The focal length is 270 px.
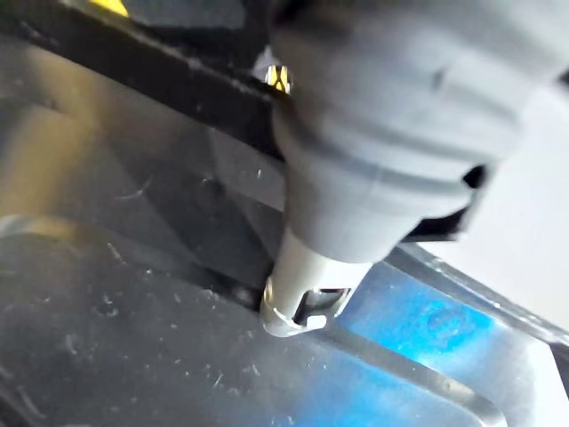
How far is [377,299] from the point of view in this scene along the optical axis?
115 mm

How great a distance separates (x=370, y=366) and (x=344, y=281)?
0.069 metres

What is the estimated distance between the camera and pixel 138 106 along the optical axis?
98mm

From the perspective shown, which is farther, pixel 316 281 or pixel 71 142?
pixel 71 142

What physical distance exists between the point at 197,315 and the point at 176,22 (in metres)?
0.105

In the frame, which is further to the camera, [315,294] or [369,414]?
[369,414]

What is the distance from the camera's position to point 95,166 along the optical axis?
10.6 centimetres

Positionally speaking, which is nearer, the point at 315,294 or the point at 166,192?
the point at 315,294

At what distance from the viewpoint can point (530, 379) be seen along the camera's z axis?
0.123 m

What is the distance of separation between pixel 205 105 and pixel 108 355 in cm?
9.5

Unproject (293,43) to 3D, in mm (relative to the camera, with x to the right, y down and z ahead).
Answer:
(0, -25, 38)

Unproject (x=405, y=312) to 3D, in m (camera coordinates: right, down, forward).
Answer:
(0.049, 0.039, 0.116)

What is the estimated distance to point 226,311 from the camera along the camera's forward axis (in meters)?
0.105

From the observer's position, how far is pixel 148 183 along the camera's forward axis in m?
0.107

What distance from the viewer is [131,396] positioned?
94 mm

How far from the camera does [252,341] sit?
0.343 ft

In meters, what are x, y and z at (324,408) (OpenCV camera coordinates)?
(0.012, 0.072, 0.104)

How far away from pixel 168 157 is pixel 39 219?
0.173 feet

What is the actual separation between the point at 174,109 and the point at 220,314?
77 millimetres

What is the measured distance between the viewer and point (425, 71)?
3.6cm

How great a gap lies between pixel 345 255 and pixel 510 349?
0.123 meters
